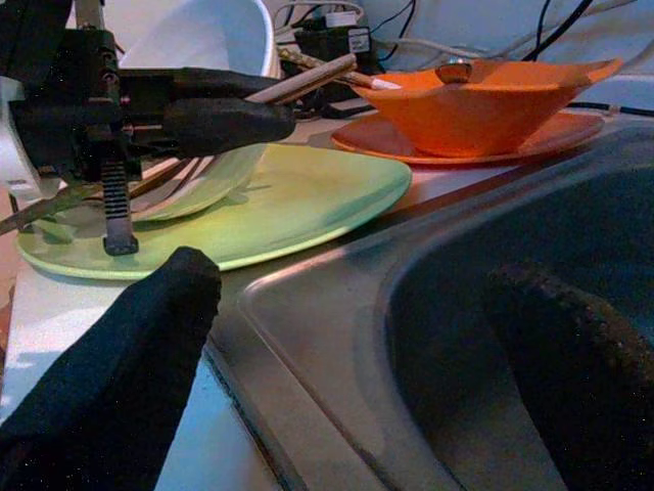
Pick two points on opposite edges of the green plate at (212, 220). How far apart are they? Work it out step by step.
Actual size: about 20.9 cm
Opposite edges: (56, 272), (395, 160)
Size in the image = sqrt((395 - 56)^2 + (272 - 160)^2) = 357 px
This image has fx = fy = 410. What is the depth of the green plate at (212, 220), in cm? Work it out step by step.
Depth = focal length * actual size / size in the image = 410 * 20.9 / 357 = 24.0 cm
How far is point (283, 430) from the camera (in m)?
0.111
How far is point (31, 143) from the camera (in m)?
0.146
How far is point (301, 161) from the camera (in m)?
0.308
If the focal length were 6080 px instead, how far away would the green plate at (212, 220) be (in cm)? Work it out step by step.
Depth = focal length * actual size / size in the image = 6080 * 20.9 / 357 = 355.9 cm
